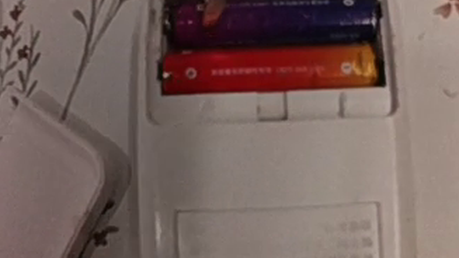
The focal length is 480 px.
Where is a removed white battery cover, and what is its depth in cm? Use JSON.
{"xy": [51, 180], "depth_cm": 10.7}
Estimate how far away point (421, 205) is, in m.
0.102
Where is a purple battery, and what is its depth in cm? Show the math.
Pixel: (327, 17)
Opposite edges: (167, 23), (379, 17)
Size in pixels = sqrt((379 - 167)**2 + (23 - 17)**2) = 212 px
Physical size ~ 4.4 cm
Distance from the camera = focal length * physical size / size in pixels = 480 * 4.4 / 212 = 10.0 cm
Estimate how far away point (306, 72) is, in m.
0.093
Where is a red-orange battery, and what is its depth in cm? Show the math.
Pixel: (296, 68)
Opposite edges: (161, 74), (378, 65)
Size in pixels = sqrt((378 - 161)**2 + (74 - 65)**2) = 217 px
Physical size ~ 4.3 cm
Distance from the camera = focal length * physical size / size in pixels = 480 * 4.3 / 217 = 9.5 cm
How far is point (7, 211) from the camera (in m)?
0.106
